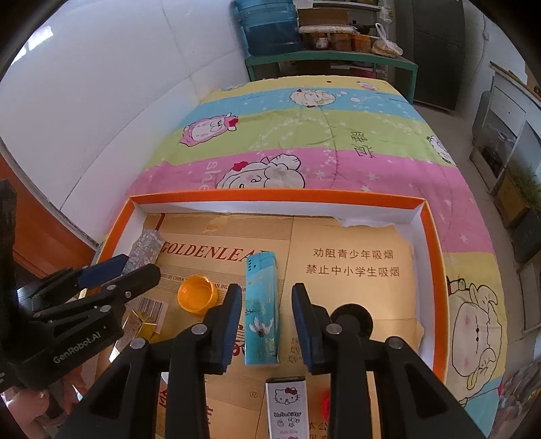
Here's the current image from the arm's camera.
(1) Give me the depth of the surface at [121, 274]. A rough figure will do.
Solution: The depth is 16 cm.
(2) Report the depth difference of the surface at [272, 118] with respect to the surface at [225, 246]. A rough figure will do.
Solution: by 12 cm
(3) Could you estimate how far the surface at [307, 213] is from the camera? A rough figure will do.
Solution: Close to 17 cm.
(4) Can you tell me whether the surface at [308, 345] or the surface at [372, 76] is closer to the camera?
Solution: The surface at [308, 345].
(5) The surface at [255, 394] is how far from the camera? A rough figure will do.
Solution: The camera is 11 cm from the surface at [255, 394].
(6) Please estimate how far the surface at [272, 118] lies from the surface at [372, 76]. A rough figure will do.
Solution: It comes to 146 cm.
